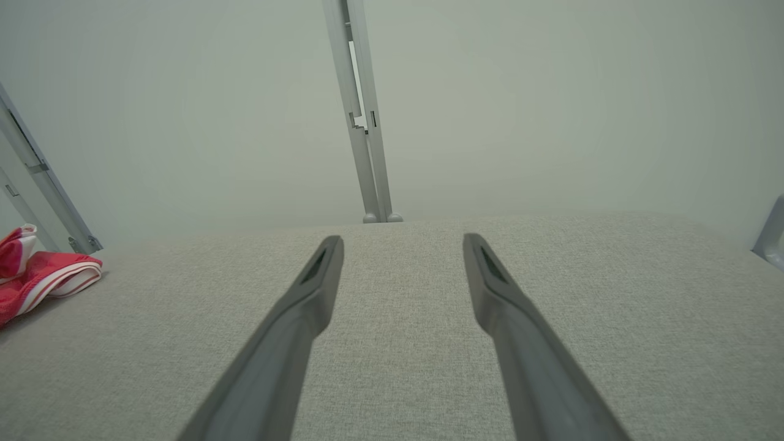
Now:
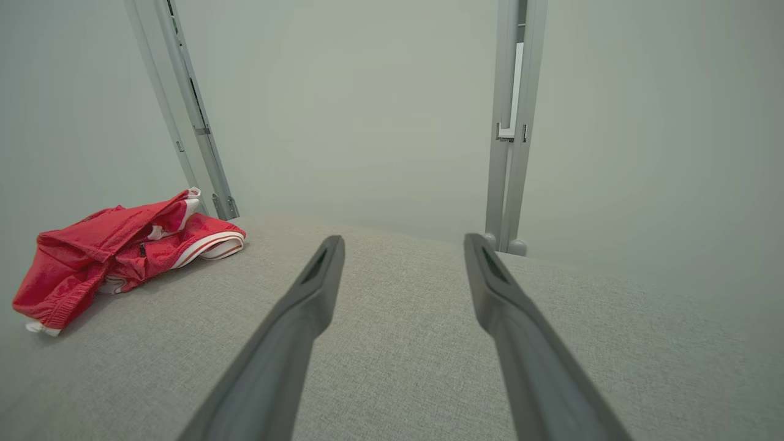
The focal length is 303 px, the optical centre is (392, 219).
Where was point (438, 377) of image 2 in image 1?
hidden
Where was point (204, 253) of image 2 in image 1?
[55, 291]
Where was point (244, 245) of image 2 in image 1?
[102, 274]
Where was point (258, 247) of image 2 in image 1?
[119, 272]
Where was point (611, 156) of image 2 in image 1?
[443, 128]
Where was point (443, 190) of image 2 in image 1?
[319, 182]
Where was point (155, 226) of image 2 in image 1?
out of view
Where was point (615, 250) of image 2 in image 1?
[465, 204]
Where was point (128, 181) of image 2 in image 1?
out of view
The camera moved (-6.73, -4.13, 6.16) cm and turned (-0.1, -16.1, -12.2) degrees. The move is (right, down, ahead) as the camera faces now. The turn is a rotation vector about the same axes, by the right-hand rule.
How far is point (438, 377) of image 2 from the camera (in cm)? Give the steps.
In image 1: hidden, so can't triangulate
Depth ≈ 25.2 cm
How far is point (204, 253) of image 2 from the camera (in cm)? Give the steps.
In image 1: (55, 291)
Lens distortion: too large to triangulate
Depth ≈ 44.8 cm
